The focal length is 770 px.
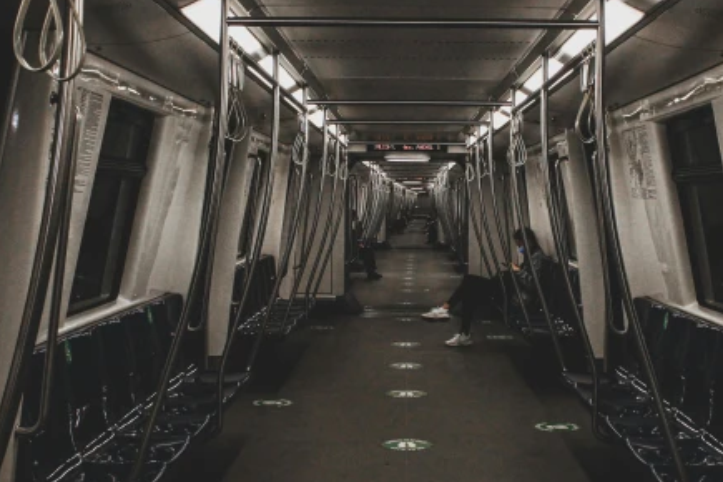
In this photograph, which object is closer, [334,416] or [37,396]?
[37,396]

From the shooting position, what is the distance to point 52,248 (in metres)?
2.23

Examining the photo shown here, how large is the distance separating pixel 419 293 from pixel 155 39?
38.1 ft

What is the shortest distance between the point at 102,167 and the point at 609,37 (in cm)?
344

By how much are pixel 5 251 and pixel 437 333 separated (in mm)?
7707

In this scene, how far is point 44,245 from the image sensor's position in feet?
7.19

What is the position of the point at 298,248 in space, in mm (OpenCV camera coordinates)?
(-972, 111, 12169)

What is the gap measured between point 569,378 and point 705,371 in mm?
1172

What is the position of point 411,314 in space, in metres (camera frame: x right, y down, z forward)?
(0.82, 1.19, 12.41)

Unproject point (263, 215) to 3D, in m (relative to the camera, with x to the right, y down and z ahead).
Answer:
(-0.65, -0.18, 5.24)

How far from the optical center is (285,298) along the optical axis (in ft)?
36.7

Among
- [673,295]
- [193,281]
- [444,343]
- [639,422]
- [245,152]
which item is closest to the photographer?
[193,281]

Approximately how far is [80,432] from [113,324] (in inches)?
32.7

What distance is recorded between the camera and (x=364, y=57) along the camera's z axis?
550 centimetres

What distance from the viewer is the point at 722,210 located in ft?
17.7

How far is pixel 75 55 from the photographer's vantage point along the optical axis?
2.22 m

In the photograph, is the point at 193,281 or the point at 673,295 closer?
the point at 193,281

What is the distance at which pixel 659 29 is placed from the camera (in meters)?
3.63

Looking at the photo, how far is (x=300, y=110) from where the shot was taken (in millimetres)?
7033

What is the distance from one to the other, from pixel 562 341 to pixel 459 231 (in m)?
9.29

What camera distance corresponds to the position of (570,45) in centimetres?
470

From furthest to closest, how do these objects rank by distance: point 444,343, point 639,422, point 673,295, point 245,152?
point 444,343 > point 245,152 > point 673,295 > point 639,422

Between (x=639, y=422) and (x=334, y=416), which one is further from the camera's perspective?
(x=334, y=416)
